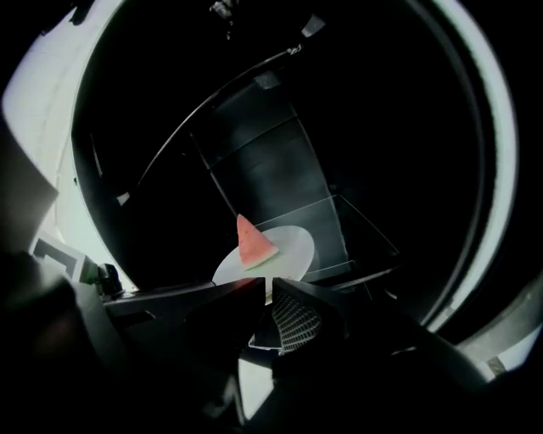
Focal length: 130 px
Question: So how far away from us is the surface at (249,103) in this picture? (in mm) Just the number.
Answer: 262

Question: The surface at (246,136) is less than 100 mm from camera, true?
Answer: no

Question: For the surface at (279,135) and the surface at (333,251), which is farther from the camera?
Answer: surface at (333,251)

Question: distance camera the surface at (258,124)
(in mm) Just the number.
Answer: 285

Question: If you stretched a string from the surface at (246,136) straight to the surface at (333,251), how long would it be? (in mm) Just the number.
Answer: 439

